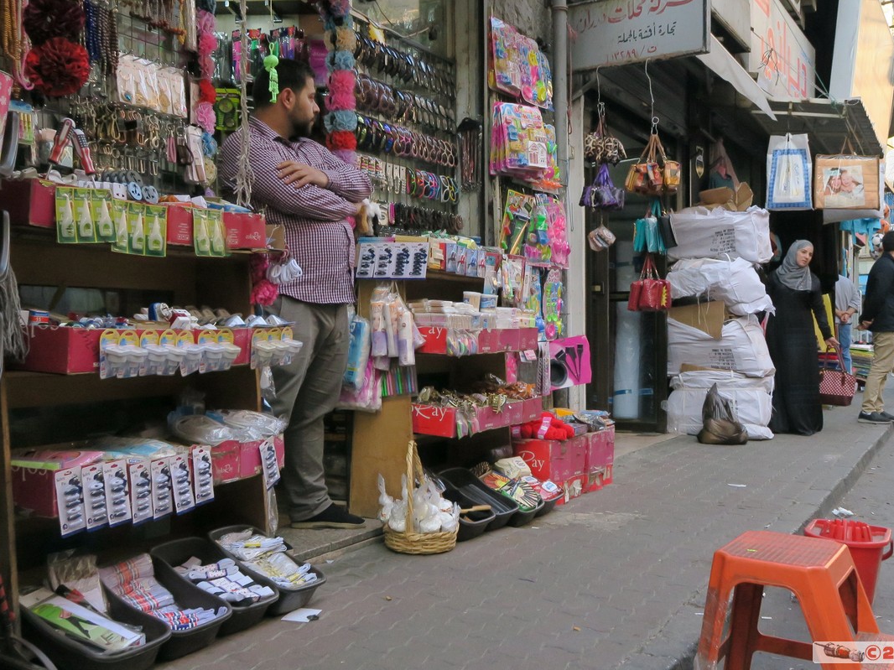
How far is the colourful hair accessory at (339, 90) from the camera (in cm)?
458.2
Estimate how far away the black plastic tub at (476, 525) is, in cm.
458.2
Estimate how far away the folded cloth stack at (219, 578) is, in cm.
327.3
